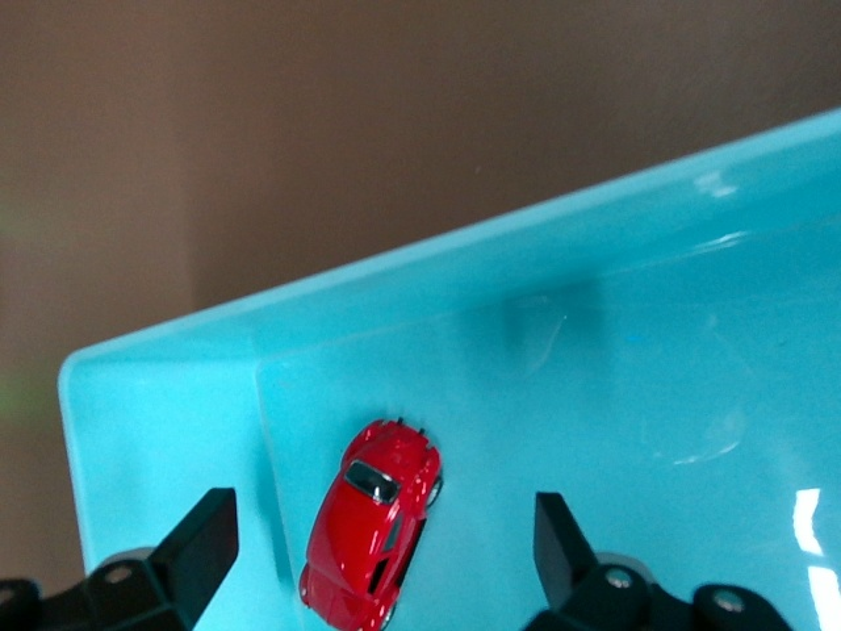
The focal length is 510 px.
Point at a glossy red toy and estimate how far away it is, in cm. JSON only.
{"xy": [372, 515], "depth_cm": 23.3}
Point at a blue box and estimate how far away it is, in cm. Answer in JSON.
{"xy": [620, 345], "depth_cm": 22.2}
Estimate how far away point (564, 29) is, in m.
0.229
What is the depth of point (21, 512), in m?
0.379
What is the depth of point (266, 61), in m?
0.289
